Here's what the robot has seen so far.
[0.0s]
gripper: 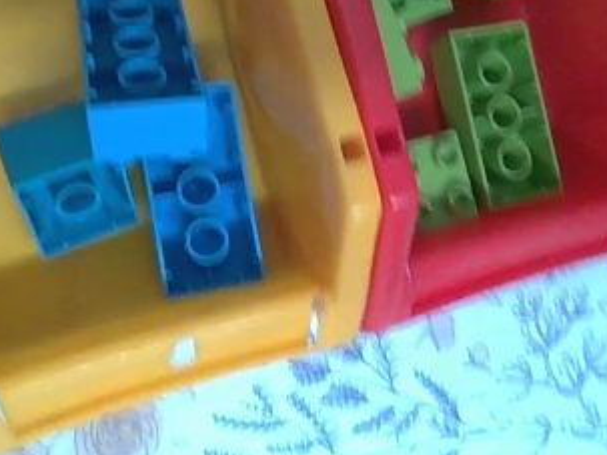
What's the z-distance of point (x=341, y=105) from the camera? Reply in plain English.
7.9 inches or so.
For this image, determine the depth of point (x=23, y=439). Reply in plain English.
That's 8.7 inches.
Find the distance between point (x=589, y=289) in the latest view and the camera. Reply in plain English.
The depth is 12.2 inches.
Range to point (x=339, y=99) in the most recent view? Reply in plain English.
Close to 7.9 inches.
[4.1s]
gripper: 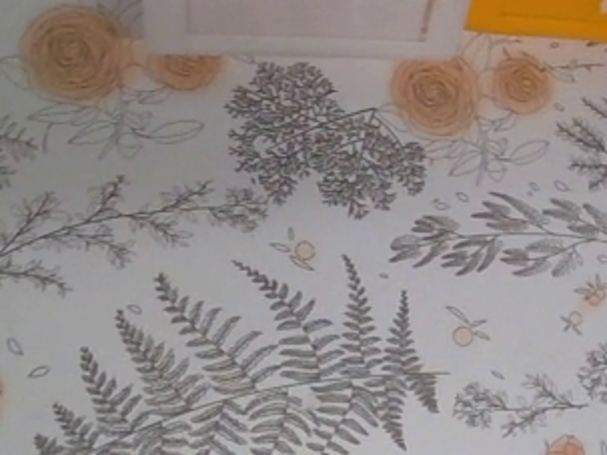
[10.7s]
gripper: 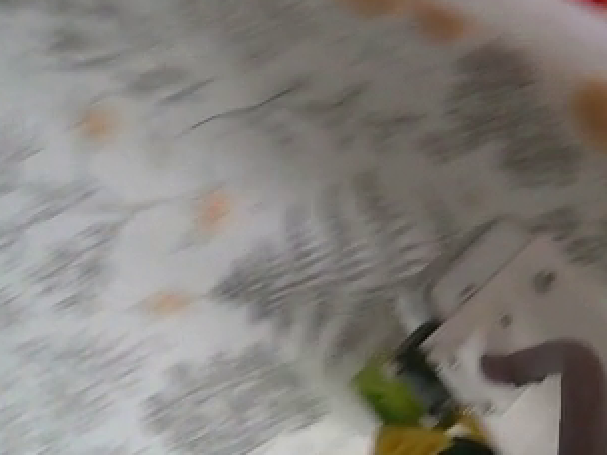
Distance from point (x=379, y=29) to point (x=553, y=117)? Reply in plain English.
The distance is about 4.0 inches.
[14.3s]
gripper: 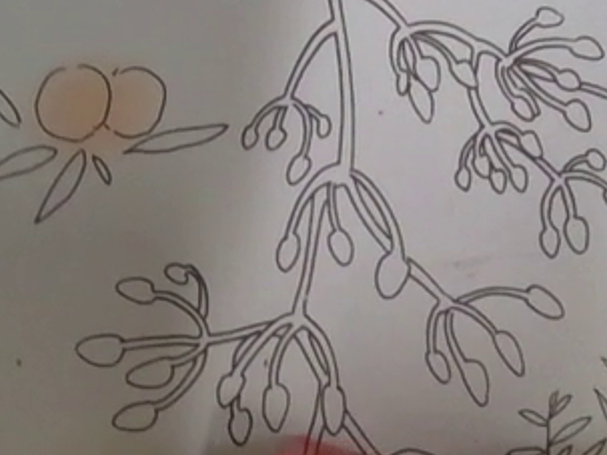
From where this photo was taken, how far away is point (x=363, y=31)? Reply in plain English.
It's 4.1 inches away.
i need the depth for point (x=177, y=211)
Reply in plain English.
Depth: 4.0 inches.
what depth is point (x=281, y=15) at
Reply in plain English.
It's 4.1 inches away.
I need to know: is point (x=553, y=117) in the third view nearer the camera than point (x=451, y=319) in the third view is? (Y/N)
N.
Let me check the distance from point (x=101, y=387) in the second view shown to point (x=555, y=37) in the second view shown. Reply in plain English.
Straight line: 8.9 inches.
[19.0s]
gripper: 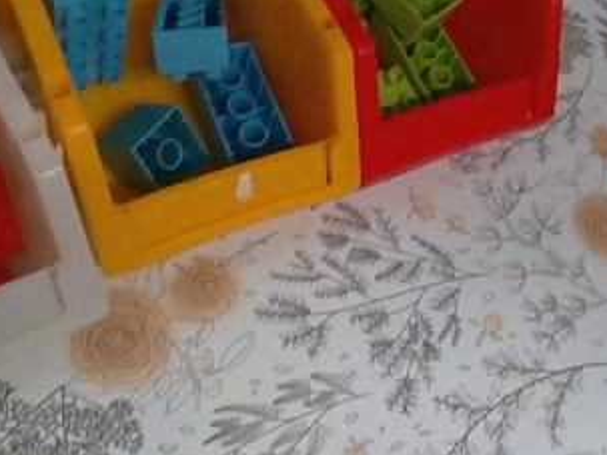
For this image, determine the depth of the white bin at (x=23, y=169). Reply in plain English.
Somewhere near 11.0 inches.
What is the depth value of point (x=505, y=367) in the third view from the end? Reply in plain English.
I'd say 8.1 inches.
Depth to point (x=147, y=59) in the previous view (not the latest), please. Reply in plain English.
Around 4.1 inches.
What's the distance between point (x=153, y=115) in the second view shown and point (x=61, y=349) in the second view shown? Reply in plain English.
It's about 3.7 inches.
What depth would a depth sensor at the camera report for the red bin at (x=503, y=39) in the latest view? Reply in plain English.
Somewhere near 15.7 inches.
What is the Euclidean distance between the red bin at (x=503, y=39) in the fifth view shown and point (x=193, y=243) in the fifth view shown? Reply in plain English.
Roughly 7.7 inches in a straight line.
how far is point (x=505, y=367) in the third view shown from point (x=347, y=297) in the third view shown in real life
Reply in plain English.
That's roughly 5.9 inches.
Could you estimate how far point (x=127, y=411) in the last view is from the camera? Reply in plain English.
I'd estimate 12.6 inches.
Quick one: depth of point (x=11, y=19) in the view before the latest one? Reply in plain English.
Point (x=11, y=19) in the view before the latest one sits about 4.2 inches away.
